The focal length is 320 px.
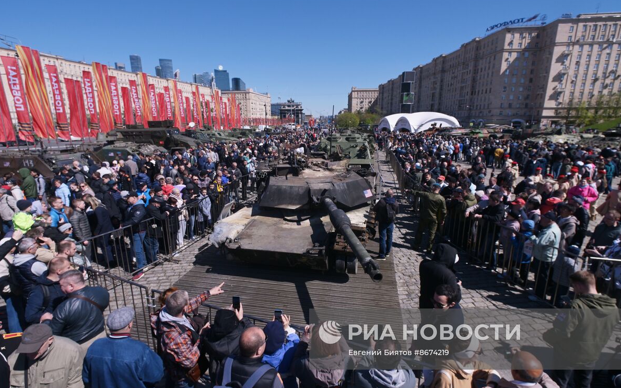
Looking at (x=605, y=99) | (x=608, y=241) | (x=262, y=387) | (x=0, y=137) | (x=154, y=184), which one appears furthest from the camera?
(x=605, y=99)

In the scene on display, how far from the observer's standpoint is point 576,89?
250ft

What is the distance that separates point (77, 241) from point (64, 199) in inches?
150

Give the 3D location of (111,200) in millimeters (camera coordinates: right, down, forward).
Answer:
(-5145, 173, 8344)

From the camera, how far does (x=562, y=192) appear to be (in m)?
8.79

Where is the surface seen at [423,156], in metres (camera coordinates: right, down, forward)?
(7.36, -2.43, 21.17)

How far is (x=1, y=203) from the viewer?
8464mm

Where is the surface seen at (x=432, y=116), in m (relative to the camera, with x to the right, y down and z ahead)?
(14.35, -9.07, 38.31)

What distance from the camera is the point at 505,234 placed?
7259mm

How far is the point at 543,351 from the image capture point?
16.0 feet

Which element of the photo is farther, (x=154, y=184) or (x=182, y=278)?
(x=154, y=184)

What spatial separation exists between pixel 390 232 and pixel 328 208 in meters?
2.18

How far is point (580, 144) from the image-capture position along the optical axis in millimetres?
27188

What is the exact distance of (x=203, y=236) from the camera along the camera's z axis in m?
10.1

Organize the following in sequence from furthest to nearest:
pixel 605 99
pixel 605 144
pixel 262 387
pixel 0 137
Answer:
pixel 605 99 → pixel 605 144 → pixel 0 137 → pixel 262 387

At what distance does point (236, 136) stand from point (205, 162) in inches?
808

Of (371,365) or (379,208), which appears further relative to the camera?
(379,208)

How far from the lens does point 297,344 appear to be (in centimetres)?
349

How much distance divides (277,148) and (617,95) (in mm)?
74676

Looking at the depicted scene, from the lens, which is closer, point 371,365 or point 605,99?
point 371,365

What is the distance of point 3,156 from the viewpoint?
15256 millimetres

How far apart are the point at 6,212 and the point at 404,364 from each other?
34.3 feet

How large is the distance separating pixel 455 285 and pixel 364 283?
298 centimetres
